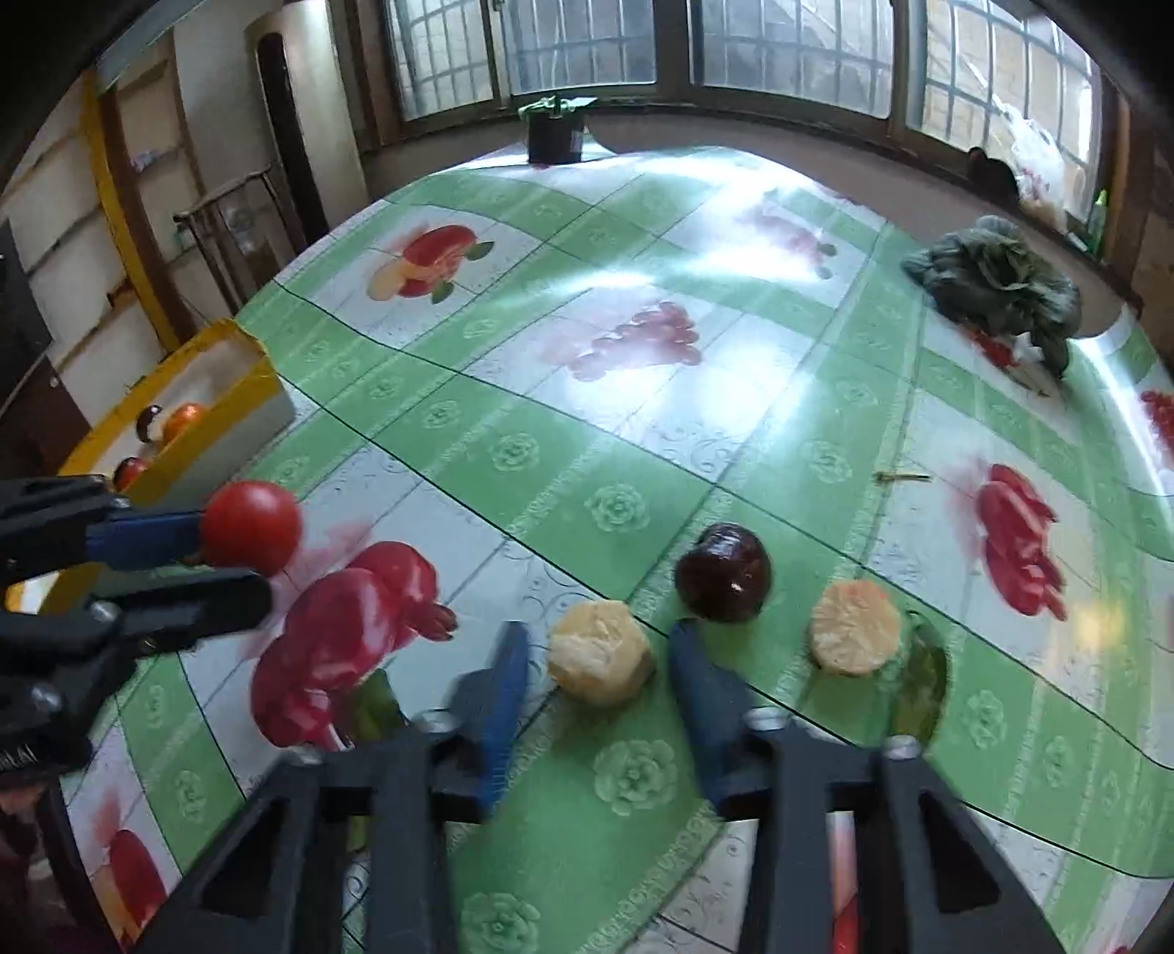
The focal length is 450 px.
> The beige faceted chunk @ [601, 657] less wide than 5 cm?
yes
> What's the depth to the pale cut round fruit slice @ [853, 617]?
11.3 cm
> how far away is the tomato @ [250, 525] from the beige faceted chunk @ [601, 657]
9.7 cm
